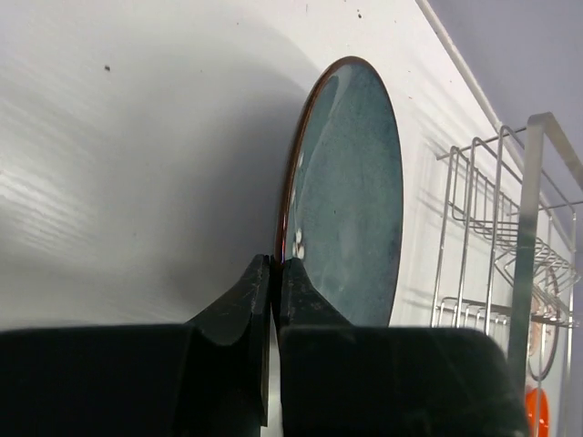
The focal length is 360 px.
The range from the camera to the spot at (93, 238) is 17.3 cm.
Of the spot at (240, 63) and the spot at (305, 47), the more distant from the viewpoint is the spot at (305, 47).
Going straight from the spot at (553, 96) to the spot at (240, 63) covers 47.4 cm.
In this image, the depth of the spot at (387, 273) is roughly 26.4 cm.
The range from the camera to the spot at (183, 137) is 20.5 cm.
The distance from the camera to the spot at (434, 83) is 40.6 cm.
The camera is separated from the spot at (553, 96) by 48.7 cm.
